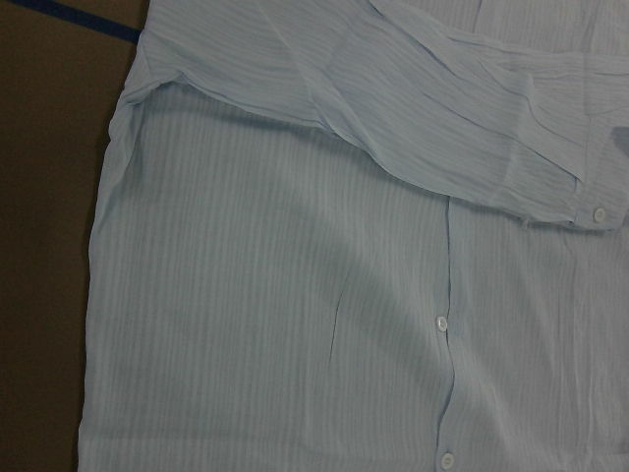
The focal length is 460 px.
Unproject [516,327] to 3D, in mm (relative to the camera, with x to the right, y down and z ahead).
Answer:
(171, 76, 388)

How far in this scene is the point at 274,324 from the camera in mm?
320

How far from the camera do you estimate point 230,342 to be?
0.310 metres

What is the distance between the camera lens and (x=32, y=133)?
280mm

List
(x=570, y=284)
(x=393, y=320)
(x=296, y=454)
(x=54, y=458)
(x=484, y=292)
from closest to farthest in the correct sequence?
(x=54, y=458) < (x=296, y=454) < (x=393, y=320) < (x=484, y=292) < (x=570, y=284)

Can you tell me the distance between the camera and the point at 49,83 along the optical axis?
0.285 meters

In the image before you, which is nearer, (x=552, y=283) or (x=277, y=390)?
(x=277, y=390)

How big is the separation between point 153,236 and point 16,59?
0.446ft

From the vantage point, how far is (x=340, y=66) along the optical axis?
1.144 ft

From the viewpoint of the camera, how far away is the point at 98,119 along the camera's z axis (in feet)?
0.961

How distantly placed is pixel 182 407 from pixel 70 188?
0.156m

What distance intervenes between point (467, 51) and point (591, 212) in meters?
0.186

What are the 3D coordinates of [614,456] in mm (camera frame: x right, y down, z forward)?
(275, 200, 415)

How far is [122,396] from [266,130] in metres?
0.200

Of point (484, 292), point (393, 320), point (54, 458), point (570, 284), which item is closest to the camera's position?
point (54, 458)

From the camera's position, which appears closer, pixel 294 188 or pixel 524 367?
pixel 294 188

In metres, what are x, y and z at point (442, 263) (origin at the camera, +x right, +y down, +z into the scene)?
(0.103, 0.020, 0.369)

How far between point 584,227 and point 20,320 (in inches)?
17.75

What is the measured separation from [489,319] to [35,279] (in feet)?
1.096

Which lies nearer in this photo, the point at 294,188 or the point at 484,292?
the point at 294,188

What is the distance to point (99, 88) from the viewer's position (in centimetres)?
29.4

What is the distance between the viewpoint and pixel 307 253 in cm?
33.1

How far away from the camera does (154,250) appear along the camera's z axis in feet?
0.978
